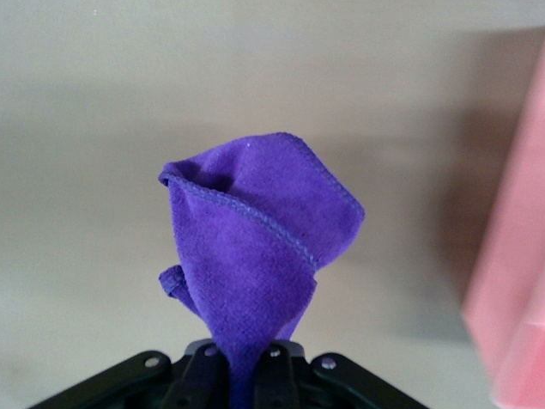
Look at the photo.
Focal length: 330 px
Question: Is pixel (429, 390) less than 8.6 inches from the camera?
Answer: Nope.

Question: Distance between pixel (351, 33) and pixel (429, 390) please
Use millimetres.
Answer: 454 millimetres.

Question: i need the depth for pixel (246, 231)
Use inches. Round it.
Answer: 5 inches.

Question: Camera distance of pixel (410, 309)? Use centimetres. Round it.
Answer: 39 centimetres.

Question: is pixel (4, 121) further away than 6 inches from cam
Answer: Yep.

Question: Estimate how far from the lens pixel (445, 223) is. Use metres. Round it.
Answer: 0.33 metres.

